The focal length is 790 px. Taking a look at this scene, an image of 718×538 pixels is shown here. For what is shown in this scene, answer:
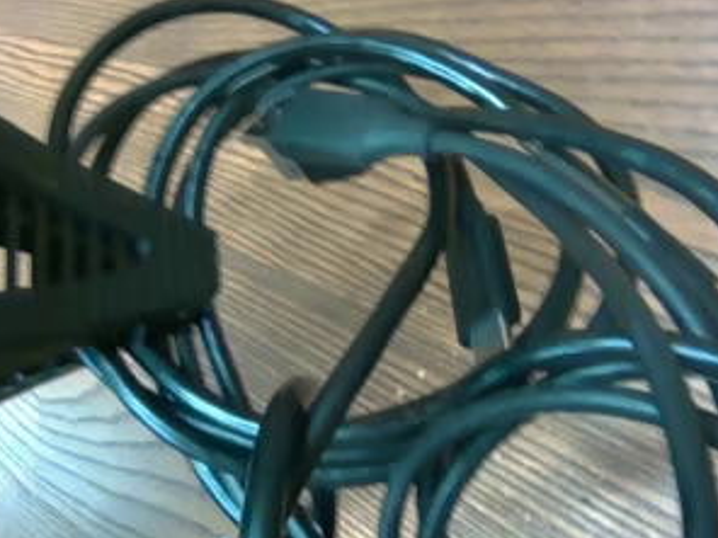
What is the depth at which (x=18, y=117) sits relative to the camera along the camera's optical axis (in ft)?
1.649

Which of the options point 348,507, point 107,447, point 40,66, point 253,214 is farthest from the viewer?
point 40,66

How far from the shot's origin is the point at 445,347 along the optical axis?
27.7 centimetres

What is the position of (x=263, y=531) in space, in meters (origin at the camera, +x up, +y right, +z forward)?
(-0.030, -0.011, 0.088)

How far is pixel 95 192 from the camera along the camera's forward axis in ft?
0.460

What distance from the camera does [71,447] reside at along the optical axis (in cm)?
39.3

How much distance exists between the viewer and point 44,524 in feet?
1.294

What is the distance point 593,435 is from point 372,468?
0.128 meters

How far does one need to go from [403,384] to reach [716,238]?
0.109 meters

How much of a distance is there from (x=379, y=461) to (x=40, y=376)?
6.2 centimetres

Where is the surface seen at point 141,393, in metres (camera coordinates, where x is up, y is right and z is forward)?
(-0.022, -0.039, 0.137)

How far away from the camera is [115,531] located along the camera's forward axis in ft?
1.181

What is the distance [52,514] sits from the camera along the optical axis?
39.2 centimetres

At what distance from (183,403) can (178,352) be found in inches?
0.44

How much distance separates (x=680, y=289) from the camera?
4.60 inches

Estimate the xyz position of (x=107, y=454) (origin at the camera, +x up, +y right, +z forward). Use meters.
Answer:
(-0.092, -0.124, 0.374)

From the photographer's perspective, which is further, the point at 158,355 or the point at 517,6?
the point at 517,6

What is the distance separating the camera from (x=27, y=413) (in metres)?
0.425

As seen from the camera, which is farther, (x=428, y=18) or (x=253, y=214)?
(x=253, y=214)

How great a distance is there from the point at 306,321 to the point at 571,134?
0.626ft

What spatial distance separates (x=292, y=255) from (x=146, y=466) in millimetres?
124

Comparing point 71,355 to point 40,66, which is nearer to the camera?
point 71,355

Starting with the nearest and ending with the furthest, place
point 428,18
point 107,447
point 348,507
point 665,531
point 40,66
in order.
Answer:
point 665,531 → point 348,507 → point 428,18 → point 107,447 → point 40,66
